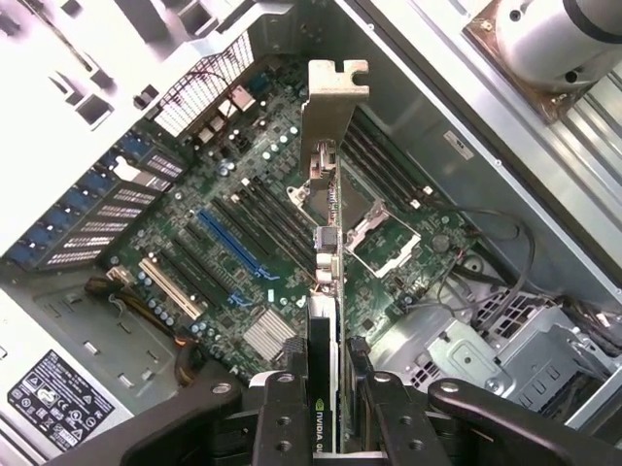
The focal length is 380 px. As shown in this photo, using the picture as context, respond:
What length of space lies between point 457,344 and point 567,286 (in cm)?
12.0

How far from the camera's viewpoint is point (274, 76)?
42.2 centimetres

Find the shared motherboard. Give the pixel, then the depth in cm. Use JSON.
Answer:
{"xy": [224, 233], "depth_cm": 41.8}

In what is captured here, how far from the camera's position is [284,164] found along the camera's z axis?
42.3cm

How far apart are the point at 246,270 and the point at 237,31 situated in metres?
0.237

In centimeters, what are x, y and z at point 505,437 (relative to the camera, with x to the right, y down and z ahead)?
(4.4, 4.5, 8.6)

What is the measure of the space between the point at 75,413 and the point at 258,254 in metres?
0.216

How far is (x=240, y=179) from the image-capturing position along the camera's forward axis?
1.387ft

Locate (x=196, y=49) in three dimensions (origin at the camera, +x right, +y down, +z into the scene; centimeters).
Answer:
(-8.2, -13.6, 27.5)

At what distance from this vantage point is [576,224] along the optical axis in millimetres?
288

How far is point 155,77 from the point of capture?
0.273 meters

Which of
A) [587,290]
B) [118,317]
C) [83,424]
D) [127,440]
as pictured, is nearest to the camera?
[127,440]

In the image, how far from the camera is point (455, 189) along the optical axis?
401 millimetres

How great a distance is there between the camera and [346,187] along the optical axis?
1.400 ft

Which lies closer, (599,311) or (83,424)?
(83,424)

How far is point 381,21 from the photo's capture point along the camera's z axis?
279 mm

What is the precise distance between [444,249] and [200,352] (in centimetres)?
28.6

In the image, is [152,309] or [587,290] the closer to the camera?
[587,290]
